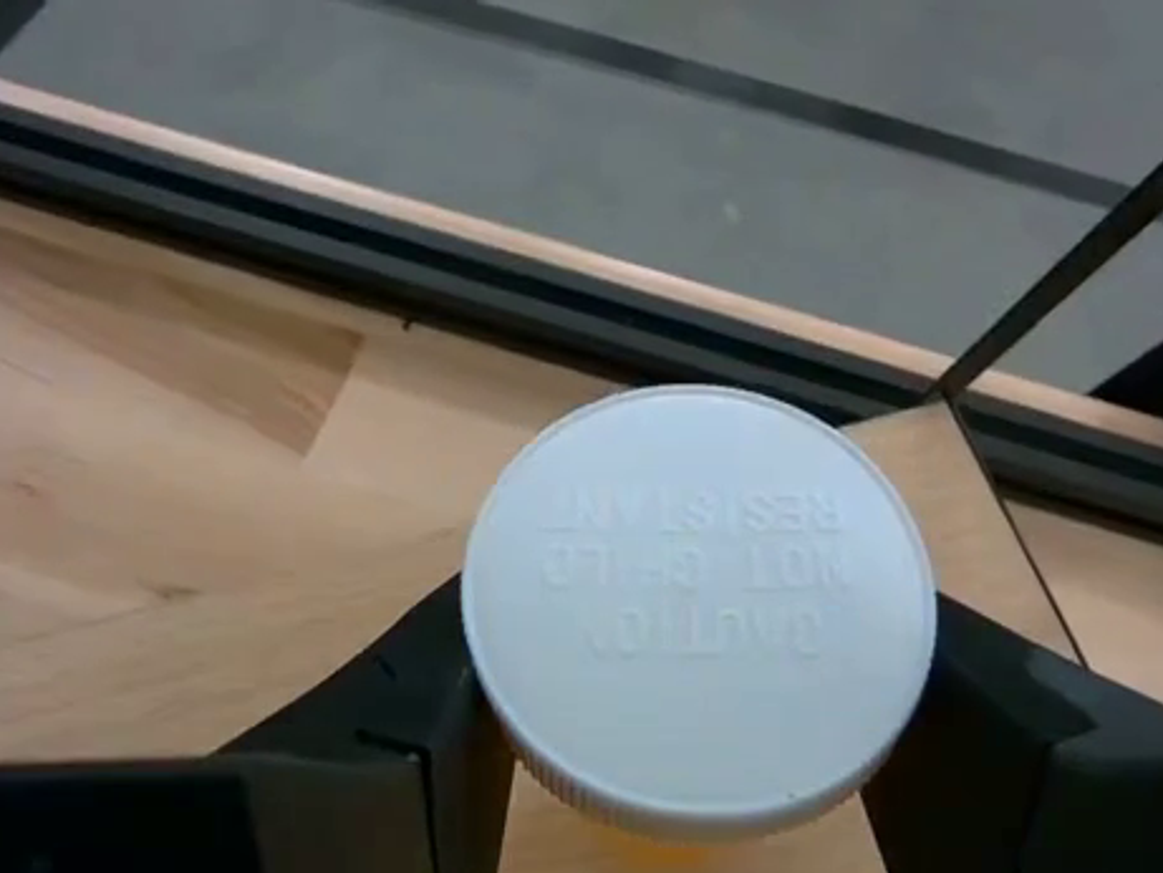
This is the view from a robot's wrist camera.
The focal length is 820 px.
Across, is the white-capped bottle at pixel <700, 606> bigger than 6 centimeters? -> no
